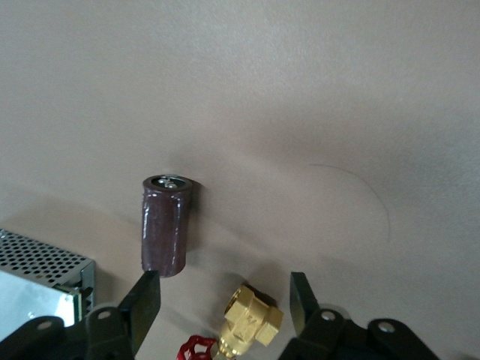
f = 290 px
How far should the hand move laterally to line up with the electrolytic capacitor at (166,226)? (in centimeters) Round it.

left 4 centimeters

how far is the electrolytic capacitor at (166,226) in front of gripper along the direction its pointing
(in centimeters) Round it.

2 centimeters

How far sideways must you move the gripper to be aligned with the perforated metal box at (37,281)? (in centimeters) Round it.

left 13 centimeters

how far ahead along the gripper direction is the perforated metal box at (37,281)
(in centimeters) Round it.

4 centimeters

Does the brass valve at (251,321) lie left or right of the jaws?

right

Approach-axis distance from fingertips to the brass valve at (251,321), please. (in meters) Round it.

0.02 meters

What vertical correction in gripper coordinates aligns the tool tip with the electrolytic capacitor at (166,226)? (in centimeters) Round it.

up 3 centimeters

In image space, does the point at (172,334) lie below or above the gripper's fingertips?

below

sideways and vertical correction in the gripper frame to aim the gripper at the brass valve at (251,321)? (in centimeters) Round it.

right 2 centimeters, down 3 centimeters

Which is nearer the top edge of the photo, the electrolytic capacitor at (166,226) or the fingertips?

the electrolytic capacitor at (166,226)

